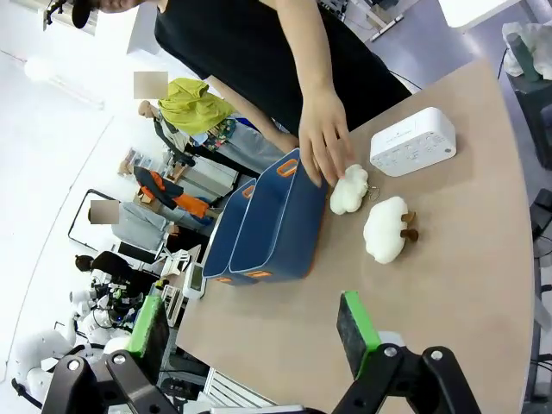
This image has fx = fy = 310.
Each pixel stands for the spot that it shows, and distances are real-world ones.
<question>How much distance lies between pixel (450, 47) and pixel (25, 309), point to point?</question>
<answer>563.4 cm</answer>
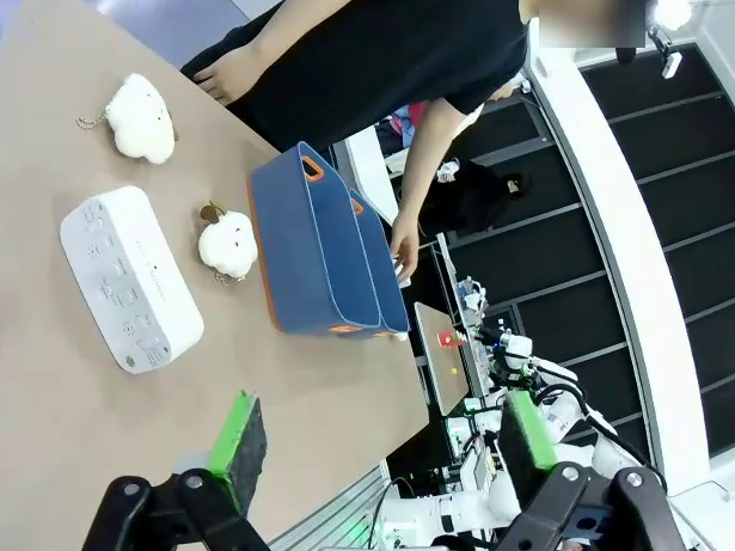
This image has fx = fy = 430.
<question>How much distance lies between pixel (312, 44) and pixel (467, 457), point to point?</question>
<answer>210.3 cm</answer>
